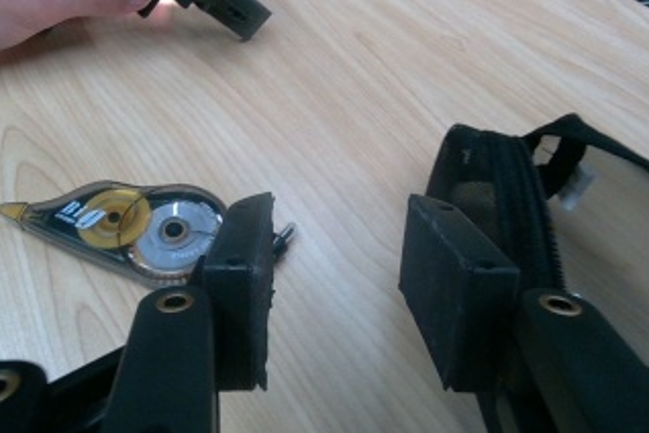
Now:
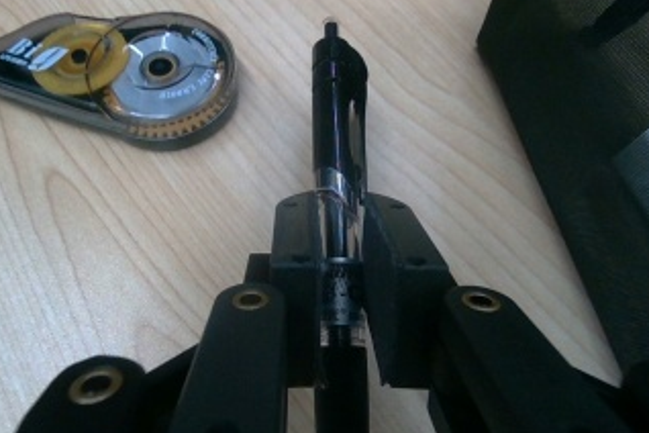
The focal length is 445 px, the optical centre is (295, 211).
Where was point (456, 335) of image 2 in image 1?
on the gripper
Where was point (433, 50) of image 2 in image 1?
[386, 216]
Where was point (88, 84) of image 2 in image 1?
[119, 241]
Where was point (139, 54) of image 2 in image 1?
[159, 218]
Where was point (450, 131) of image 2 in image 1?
[394, 287]
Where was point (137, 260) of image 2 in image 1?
hidden
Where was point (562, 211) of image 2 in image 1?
hidden
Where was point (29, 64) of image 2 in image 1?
[76, 222]
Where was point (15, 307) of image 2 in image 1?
hidden
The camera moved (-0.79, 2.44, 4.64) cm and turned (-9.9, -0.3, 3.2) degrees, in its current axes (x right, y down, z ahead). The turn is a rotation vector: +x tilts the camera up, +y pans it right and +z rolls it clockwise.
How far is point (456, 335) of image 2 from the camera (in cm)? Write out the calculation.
In image 1: it moves with the camera, so can't triangulate
Estimated depth: about 6.6 cm
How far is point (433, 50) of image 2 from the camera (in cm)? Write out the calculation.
In image 1: (386, 216)
Lens distortion: small
Without the rotation = (386, 216) rotated by (9.9, 0.3, -3.2) degrees = (388, 133)
Parallax in y = 133 - 50 = 83 px
Pixels from centre = 133 - 211 = -78 px
Depth = (focal length * move down - pixels from centre * move ahead) / parallax = (445 * 2.44 - (-78) * 4.64) / 83 = (1085.8 - (-361.92)) / 83 = 1447.72 / 83 = 17.4 cm
